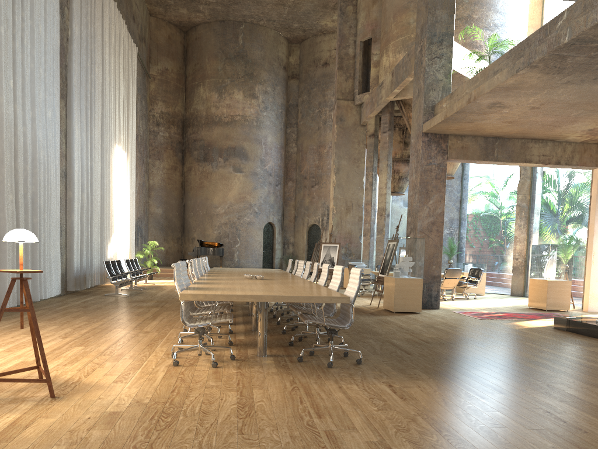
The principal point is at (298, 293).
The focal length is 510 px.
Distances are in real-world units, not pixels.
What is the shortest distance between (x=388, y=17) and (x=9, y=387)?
15093 millimetres

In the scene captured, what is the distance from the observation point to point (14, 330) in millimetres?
6945

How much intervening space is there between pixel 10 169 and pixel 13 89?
141 cm

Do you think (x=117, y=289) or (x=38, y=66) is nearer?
(x=38, y=66)

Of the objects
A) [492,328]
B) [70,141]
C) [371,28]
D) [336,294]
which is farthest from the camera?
[371,28]

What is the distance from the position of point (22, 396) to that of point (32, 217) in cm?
689

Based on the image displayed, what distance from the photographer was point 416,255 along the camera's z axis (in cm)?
5758

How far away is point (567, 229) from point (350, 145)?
2538 centimetres

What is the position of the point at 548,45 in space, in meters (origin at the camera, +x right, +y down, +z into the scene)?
(3.24, -3.23, 6.68)

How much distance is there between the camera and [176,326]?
7767mm

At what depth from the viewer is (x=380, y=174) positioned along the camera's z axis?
57.1ft

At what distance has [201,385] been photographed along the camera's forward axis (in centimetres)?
443

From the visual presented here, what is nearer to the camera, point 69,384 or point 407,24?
point 69,384

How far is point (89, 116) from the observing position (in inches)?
519

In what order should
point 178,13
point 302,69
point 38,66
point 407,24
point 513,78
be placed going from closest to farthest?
1. point 513,78
2. point 38,66
3. point 407,24
4. point 178,13
5. point 302,69

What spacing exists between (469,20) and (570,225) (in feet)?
88.6

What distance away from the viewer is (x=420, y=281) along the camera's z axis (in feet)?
34.3

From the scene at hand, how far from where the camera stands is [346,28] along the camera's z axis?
58.0 feet

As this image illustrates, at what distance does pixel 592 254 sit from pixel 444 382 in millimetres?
9165

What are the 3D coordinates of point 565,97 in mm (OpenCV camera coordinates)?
(4400, -3232, 8471)

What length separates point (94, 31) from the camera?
13.7 meters

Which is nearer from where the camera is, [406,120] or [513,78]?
[513,78]

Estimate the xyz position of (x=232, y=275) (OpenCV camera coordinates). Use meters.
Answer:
(-1.12, -0.32, 8.63)
